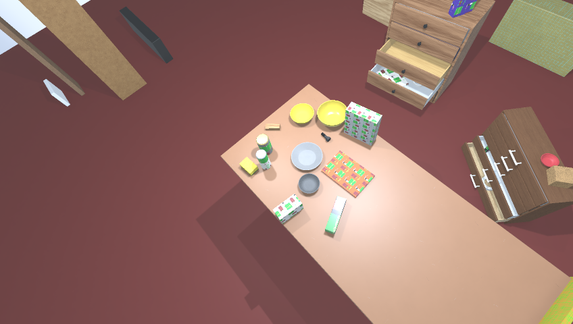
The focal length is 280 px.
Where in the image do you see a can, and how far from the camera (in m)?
(263, 159), 1.383 m

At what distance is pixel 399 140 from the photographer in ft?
8.112

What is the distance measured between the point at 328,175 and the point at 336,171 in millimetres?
47

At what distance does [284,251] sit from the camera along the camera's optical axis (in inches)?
86.48

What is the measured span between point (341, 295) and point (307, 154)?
115.4cm

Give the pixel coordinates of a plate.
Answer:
(307, 156)

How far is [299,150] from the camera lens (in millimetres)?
1500

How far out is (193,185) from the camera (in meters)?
2.564

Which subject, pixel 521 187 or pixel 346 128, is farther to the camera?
pixel 521 187

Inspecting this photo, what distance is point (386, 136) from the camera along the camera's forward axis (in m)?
2.505

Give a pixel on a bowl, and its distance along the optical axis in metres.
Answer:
[309, 183], 1.417 metres

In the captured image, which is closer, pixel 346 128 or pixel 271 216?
pixel 346 128

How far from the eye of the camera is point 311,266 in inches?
83.50

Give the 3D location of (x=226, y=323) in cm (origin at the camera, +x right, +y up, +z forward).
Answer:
(-43.0, -116.5, 203.3)

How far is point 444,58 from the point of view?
84.99 inches

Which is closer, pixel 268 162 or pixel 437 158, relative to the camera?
pixel 268 162

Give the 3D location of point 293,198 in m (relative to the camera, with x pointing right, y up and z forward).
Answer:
(0.033, -0.169, 1.319)

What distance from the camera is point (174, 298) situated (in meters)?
2.159

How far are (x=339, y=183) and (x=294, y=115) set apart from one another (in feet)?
1.571

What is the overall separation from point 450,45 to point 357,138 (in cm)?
122.7
